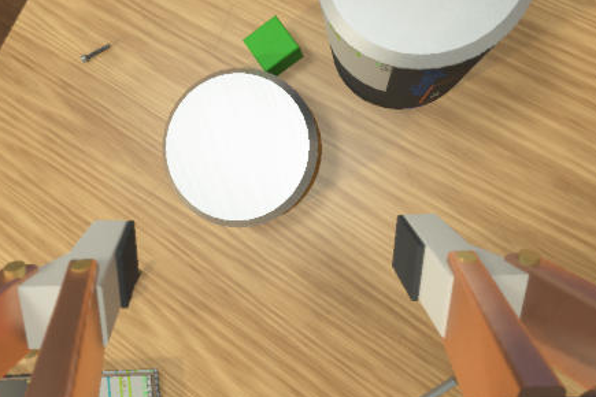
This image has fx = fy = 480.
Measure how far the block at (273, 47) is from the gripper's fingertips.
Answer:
6 inches
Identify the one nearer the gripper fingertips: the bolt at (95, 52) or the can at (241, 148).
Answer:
the can
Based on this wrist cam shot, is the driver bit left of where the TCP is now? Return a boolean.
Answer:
false
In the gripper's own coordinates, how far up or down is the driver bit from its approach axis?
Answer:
down 5 inches
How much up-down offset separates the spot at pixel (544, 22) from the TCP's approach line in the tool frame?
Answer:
up 2 inches
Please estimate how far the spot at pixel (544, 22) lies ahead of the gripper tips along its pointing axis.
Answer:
5 inches
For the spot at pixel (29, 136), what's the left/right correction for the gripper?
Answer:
left 6 inches
